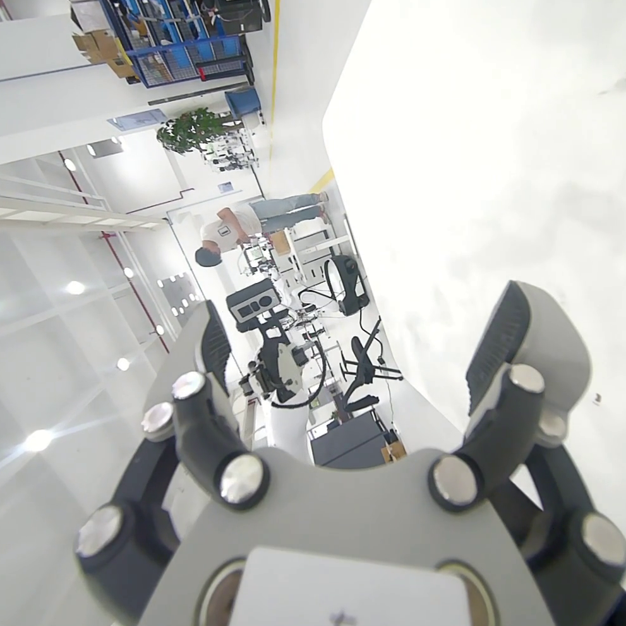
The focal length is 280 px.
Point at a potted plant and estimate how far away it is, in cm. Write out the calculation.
Pixel: (187, 133)
Endpoints: (163, 145), (228, 115)
Size in pixels = √((228 - 163)² + (145 - 115)²) = 72 px
Actual size ≈ 122.4 cm
Depth = focal length · actual size / size in pixels = 280 · 122.4 / 72 = 476.0 cm
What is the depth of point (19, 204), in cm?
410.9
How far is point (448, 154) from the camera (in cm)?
26.4
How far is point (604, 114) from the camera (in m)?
0.146
